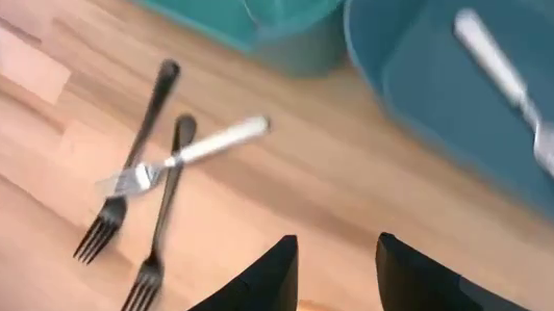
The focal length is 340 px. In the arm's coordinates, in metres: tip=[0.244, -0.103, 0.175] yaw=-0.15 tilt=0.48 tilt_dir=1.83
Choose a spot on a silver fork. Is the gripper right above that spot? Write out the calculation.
Silver fork: pixel (520, 94)
Spot straight below the gripper: (365, 227)
Gap right in the picture: about 0.122 m
Gap up in the picture: about 0.104 m
Picture right, in the arm's axes = (cos(yaw), sin(yaw)) = (cos(-0.15), sin(-0.15)) = (0.989, -0.149)
Picture up, in the arm's axes = (-sin(yaw), cos(yaw)) = (0.149, 0.989)
Move = gap right * picture right + gap up * picture up = 0.122 * (0.989, -0.149) + 0.104 * (0.149, 0.989) = (0.136, 0.085) m
Goal = tip + move = (0.244, -0.103) + (0.136, 0.085) = (0.380, -0.018) m
Distance to move = sqrt(0.136^2 + 0.085^2) = 0.160 m
Lined up (within 0.02 m)? 0.160 >= 0.02, so no
